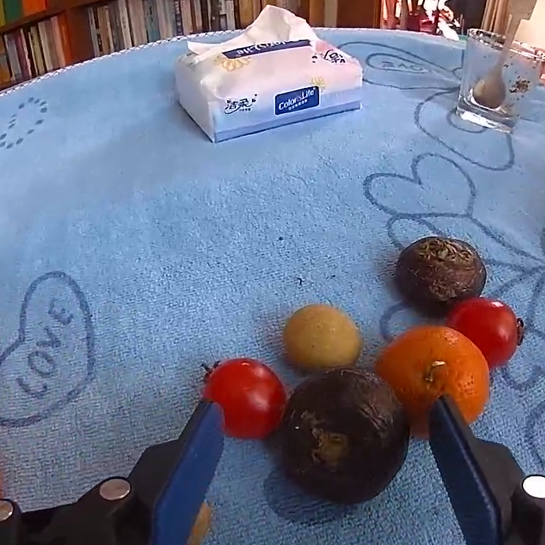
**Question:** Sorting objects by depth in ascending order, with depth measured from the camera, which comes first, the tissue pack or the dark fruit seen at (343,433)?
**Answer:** The dark fruit.

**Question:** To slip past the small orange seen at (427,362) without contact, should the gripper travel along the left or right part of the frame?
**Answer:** Left.

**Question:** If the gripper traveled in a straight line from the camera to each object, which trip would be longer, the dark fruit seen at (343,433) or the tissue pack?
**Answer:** The tissue pack.

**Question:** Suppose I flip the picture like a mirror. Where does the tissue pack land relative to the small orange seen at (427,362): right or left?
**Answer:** Right.

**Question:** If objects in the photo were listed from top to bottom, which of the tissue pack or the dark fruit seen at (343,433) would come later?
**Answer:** The dark fruit.

